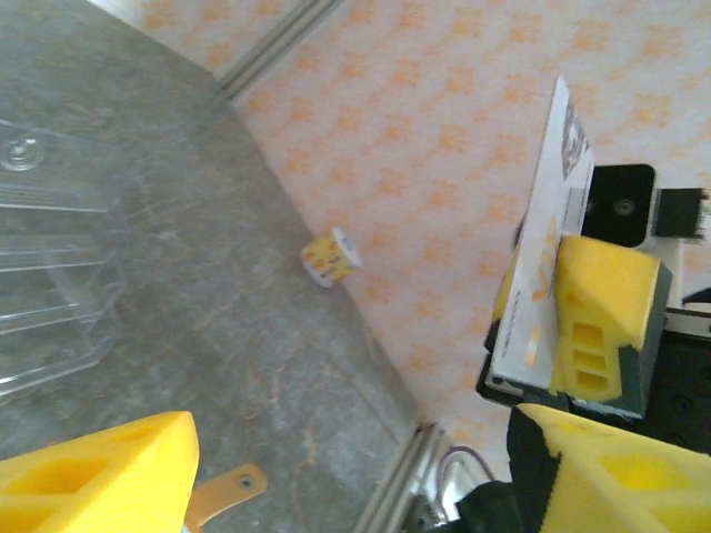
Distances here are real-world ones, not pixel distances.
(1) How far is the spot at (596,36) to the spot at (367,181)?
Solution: It's about 40.7 centimetres.
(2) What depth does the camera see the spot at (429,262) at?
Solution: Its depth is about 73.9 centimetres.
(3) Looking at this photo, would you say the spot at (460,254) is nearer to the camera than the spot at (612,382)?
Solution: No
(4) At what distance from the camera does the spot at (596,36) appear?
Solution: Around 64.2 centimetres.
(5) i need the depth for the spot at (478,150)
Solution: Estimated at 70.5 centimetres.
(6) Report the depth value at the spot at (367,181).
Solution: Somewhere near 77.2 centimetres.
